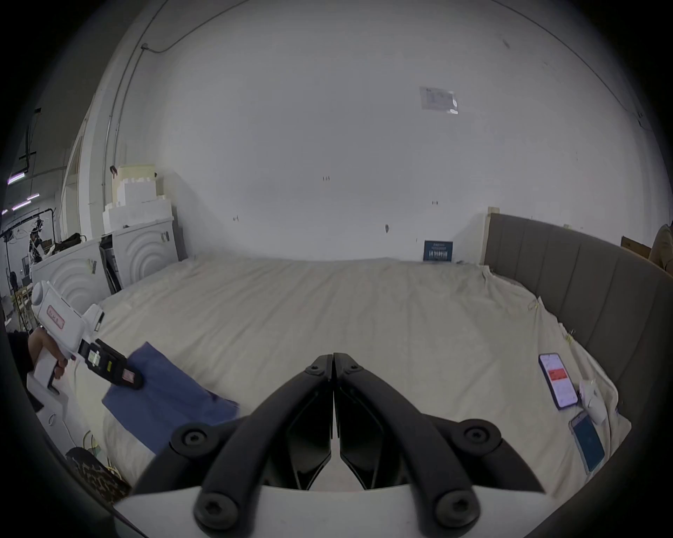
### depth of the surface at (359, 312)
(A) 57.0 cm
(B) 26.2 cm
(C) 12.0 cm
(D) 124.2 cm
A

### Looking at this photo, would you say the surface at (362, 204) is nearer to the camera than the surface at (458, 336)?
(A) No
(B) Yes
A

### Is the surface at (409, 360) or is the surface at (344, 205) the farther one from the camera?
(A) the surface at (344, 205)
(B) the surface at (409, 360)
A

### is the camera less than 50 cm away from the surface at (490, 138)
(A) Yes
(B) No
B

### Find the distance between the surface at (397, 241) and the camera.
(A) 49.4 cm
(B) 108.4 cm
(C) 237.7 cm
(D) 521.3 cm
B

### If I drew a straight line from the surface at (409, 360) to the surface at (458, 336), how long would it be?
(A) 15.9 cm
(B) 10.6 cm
A

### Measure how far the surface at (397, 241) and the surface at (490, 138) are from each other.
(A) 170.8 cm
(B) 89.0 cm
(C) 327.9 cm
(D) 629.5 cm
B

